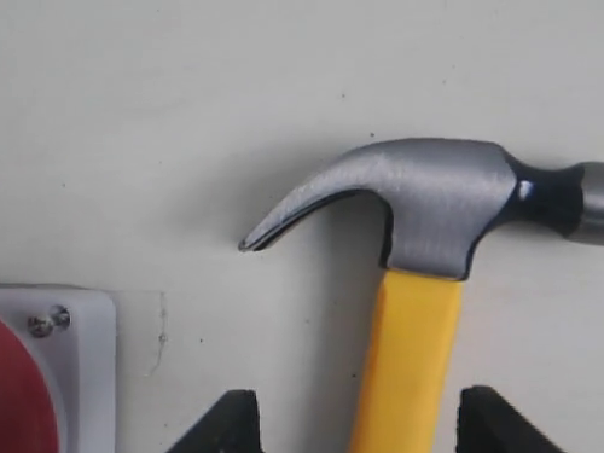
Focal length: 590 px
Which side of the yellow handle seen at (410,364), right or left from the camera's view, can a gripper come in from sideways with no risk of bumping the red button seen at (5,412)?
right
With only leftward moves allowed in the camera's view, which of the red button seen at (5,412) or the yellow handle seen at (410,364) should be moved to close the gap between them?
the yellow handle
